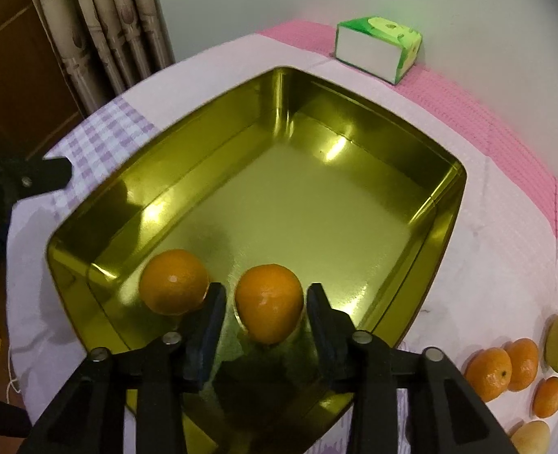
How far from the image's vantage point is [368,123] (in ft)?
0.593

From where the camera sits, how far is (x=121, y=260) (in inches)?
6.09

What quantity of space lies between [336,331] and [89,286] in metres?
0.167

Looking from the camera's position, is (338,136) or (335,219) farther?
(338,136)

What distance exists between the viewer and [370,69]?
0.275m

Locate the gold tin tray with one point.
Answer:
[446,210]

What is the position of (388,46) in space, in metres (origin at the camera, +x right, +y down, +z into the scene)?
(0.140, -0.223, 0.232)

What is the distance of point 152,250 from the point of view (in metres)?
0.159

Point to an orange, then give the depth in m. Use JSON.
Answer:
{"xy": [269, 302], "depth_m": 0.104}

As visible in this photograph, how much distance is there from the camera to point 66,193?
0.183 m

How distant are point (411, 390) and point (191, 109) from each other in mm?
281

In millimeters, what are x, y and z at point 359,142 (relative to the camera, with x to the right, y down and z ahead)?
(70, -73, 203)

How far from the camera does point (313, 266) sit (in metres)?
0.158

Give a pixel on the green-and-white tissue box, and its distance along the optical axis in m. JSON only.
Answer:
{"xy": [379, 47], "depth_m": 0.241}

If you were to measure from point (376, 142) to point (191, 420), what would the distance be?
0.788ft

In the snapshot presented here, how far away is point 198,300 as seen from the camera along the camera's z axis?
0.126m

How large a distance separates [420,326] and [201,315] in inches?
5.40

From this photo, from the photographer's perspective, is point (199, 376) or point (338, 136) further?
point (338, 136)

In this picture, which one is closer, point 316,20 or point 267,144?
point 267,144

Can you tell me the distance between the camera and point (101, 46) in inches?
21.57
